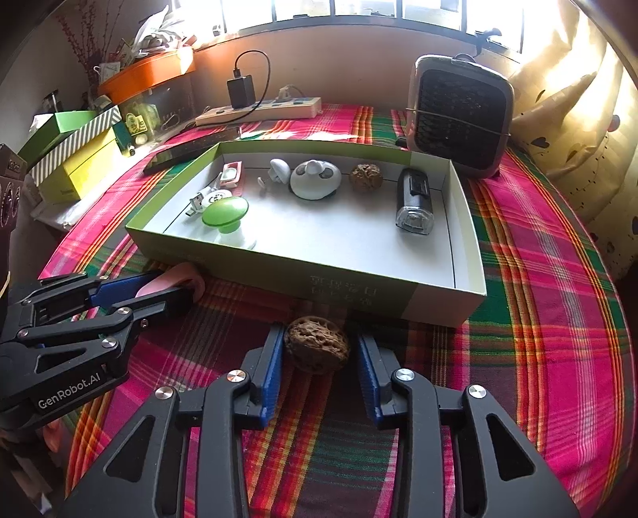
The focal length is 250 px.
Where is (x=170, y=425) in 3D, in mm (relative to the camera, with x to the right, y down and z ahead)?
(-43, 46, 51)

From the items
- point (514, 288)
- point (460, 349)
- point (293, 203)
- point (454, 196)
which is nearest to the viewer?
point (460, 349)

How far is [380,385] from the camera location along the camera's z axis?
7.2 centimetres

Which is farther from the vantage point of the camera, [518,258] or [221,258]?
[518,258]

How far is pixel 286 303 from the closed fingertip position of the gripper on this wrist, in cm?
2.8

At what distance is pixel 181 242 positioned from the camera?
5.24 inches

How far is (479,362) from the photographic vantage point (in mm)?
110

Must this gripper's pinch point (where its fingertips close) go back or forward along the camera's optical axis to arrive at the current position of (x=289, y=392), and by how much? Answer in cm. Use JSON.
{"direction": "back", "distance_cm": 1.9}

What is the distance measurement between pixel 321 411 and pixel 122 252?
0.225 m

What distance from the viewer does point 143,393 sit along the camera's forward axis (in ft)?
0.346

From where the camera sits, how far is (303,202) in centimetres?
20.2

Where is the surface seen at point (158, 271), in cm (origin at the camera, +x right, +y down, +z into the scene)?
(-11.3, 0.3, 15.0)

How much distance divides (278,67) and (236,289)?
1.814 feet

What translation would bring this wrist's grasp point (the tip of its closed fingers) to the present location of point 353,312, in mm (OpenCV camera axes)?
(19, -11, 8)

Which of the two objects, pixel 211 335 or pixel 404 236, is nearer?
pixel 211 335

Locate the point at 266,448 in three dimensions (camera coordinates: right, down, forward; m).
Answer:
(-0.024, 0.086, 0.092)

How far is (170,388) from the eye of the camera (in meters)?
0.065

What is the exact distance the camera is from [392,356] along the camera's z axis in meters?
0.092

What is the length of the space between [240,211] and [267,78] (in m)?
0.513

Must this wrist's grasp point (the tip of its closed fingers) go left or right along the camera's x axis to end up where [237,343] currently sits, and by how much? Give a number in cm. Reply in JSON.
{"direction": "left", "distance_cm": 4.6}

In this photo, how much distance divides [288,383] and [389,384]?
59 mm

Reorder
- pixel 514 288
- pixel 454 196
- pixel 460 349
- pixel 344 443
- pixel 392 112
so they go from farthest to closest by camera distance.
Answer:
pixel 392 112
pixel 454 196
pixel 514 288
pixel 460 349
pixel 344 443

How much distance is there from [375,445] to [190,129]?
1.944ft

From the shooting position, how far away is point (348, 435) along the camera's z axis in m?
0.095

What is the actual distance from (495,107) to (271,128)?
320mm

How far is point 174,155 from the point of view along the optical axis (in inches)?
11.59

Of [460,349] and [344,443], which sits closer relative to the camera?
[344,443]
